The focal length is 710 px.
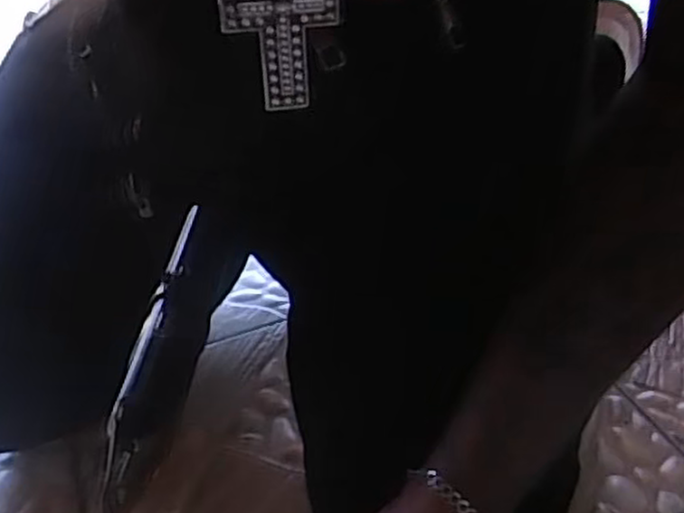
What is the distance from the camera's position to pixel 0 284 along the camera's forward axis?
51.7 cm

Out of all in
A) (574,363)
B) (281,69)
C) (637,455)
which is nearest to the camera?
(281,69)

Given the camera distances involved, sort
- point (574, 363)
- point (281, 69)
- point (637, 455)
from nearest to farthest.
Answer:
1. point (281, 69)
2. point (574, 363)
3. point (637, 455)

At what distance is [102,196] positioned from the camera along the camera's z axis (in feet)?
1.74

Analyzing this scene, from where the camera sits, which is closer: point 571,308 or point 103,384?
point 571,308

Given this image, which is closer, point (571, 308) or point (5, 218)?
point (571, 308)

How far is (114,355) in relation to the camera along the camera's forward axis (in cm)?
53.8

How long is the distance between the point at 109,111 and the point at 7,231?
0.352 feet

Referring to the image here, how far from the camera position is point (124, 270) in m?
0.54

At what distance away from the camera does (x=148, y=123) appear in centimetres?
52.5

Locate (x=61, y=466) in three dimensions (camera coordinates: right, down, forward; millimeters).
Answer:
(-202, 151, 545)

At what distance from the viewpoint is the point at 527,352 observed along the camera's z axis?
308 mm

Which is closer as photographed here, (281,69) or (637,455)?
(281,69)

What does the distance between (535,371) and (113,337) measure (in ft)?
1.12

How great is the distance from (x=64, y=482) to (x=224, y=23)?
440 mm

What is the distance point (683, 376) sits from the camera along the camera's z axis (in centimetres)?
54.1

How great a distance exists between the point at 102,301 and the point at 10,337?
6.4 centimetres

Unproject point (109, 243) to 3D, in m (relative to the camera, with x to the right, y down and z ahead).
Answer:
(-0.168, -0.010, 0.537)

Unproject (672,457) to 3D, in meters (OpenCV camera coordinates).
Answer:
(0.230, 0.140, 0.489)

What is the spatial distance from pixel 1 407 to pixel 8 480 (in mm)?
58

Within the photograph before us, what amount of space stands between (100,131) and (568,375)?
37.6cm

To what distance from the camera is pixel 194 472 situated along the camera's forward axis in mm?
523

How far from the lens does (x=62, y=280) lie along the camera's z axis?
1.738ft
